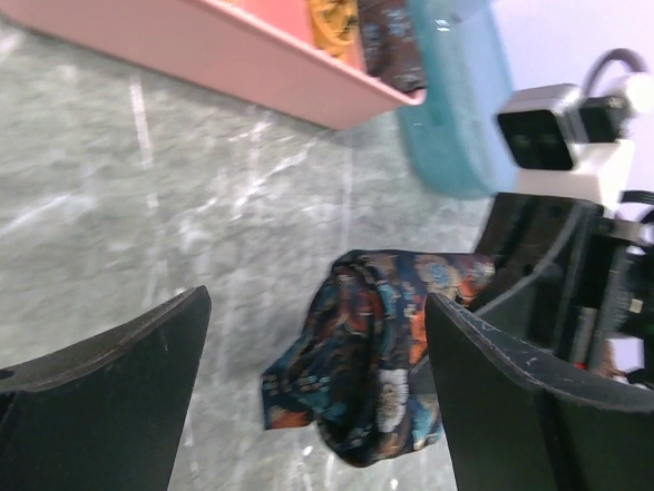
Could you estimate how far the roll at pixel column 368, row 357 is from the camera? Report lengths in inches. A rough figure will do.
Approx. 7 in
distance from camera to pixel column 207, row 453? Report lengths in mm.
Approx. 248 mm
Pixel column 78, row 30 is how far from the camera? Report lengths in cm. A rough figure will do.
Approx. 23 cm
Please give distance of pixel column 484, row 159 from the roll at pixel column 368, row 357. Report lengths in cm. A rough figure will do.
Approx. 58 cm
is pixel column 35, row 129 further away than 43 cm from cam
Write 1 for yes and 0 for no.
0
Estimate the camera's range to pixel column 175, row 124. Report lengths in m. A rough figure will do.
Approx. 0.28 m
